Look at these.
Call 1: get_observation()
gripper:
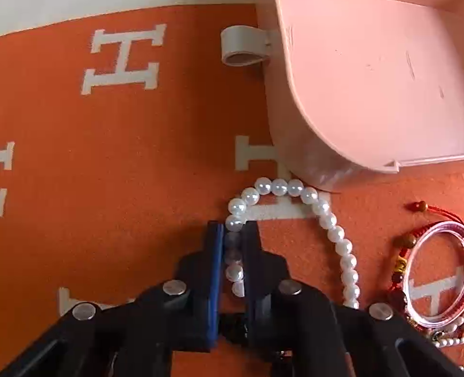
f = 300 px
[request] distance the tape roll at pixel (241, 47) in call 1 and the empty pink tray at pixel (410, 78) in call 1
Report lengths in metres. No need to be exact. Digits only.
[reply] 0.11
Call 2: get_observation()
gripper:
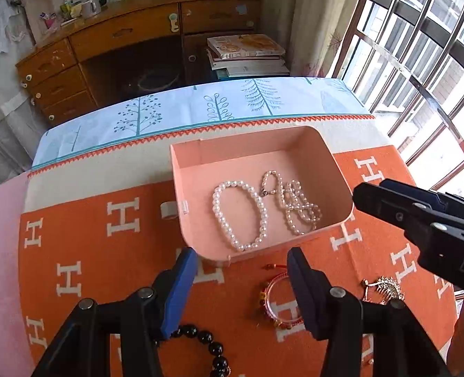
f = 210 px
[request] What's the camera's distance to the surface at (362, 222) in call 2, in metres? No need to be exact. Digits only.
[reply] 0.23
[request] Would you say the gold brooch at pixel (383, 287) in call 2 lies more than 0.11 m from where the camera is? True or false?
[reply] True
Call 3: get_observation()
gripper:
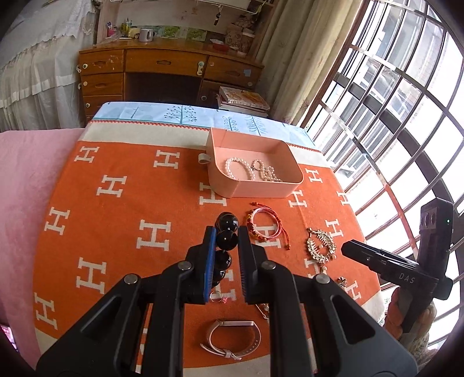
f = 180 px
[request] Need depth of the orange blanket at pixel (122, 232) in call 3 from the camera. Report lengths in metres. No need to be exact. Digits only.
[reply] 0.21
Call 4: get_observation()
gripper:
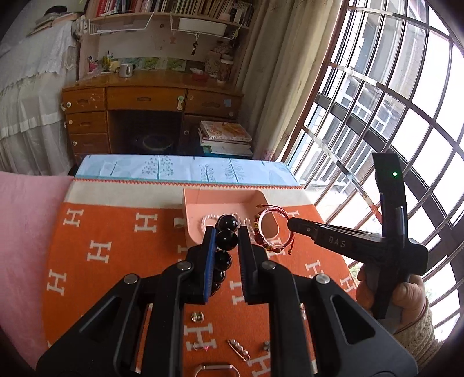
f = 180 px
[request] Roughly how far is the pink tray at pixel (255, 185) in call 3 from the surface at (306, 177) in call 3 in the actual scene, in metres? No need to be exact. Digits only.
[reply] 0.18
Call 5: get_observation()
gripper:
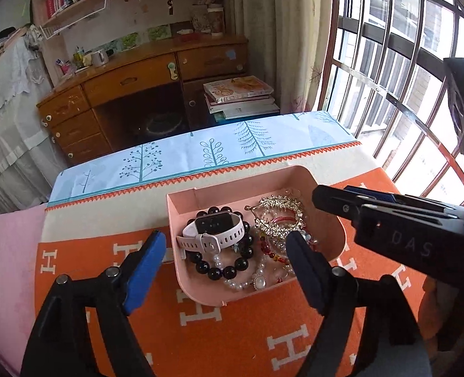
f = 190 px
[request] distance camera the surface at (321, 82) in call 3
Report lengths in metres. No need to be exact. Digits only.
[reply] 0.55
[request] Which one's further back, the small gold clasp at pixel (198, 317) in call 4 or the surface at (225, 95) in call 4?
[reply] surface at (225, 95) in call 4
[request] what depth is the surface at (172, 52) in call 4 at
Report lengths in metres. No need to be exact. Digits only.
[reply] 1.11
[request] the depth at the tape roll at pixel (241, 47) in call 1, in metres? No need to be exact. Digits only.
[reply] 0.11
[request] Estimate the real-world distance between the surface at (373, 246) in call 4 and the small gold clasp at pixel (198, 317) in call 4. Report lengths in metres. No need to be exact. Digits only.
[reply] 0.25
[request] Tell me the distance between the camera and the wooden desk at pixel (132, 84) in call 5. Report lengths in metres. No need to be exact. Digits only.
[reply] 0.73
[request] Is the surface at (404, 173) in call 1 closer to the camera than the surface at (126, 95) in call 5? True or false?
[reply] True
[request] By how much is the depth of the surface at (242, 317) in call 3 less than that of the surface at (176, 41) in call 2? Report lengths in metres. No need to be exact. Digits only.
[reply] 0.58
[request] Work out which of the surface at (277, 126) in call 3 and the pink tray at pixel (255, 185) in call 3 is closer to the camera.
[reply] pink tray at pixel (255, 185) in call 3
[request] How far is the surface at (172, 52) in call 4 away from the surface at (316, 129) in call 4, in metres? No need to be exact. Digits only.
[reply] 1.23
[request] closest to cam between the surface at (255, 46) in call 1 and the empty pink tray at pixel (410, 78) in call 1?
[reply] surface at (255, 46) in call 1
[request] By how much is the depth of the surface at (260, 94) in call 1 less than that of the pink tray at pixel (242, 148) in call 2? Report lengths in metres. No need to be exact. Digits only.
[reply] 0.12
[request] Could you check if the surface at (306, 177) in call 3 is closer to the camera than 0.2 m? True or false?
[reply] False
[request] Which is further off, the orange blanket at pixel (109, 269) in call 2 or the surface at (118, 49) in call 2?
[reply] surface at (118, 49) in call 2
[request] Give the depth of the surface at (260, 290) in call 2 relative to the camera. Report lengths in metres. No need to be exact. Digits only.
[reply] 0.20
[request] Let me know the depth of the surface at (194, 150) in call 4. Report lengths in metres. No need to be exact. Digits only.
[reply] 1.19
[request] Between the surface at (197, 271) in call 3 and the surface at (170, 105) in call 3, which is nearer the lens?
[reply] surface at (197, 271) in call 3
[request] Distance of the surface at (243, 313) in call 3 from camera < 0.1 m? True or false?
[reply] False
